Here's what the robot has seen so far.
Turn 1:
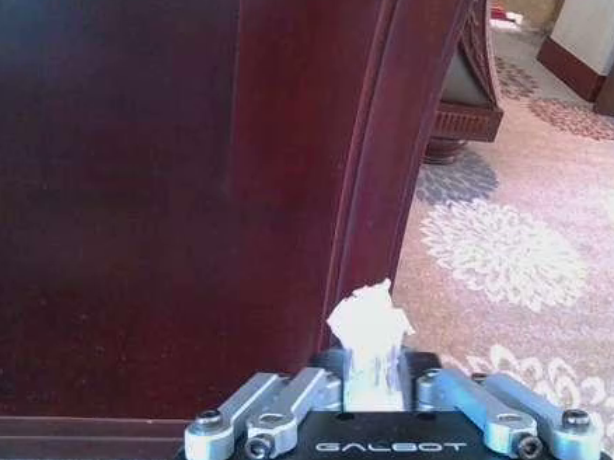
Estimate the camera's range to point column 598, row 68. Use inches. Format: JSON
{"value_in": 66.8}
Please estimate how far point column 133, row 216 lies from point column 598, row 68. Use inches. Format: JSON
{"value_in": 67.1}
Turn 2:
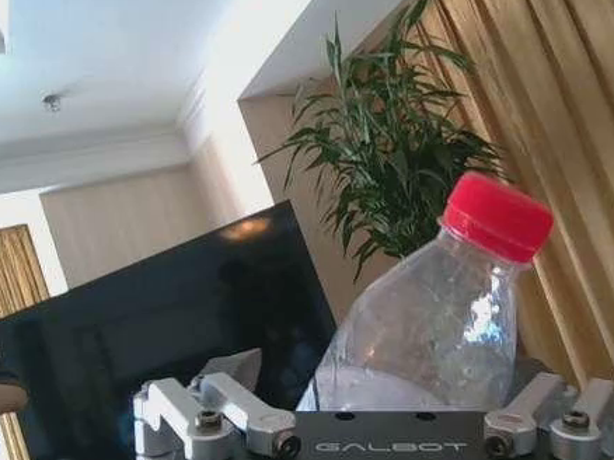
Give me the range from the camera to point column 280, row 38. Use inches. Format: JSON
{"value_in": 94.3}
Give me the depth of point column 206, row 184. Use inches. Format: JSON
{"value_in": 135.1}
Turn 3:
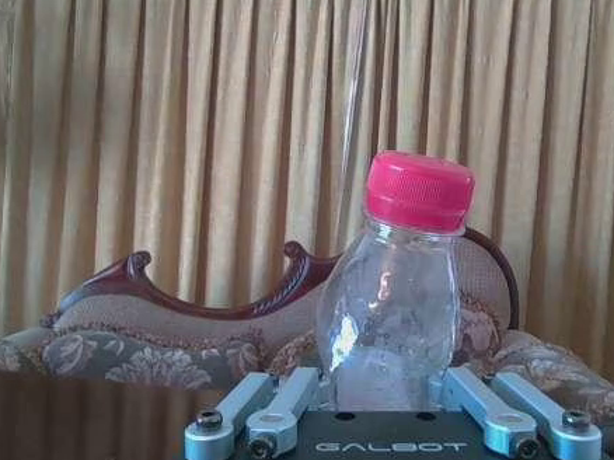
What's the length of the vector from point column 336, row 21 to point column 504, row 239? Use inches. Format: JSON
{"value_in": 48.8}
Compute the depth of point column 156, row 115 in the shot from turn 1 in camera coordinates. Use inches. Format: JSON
{"value_in": 17.1}
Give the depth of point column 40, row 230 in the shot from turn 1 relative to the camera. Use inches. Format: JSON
{"value_in": 18.7}
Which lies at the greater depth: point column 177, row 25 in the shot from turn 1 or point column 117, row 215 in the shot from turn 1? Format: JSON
{"value": "point column 117, row 215 in the shot from turn 1"}
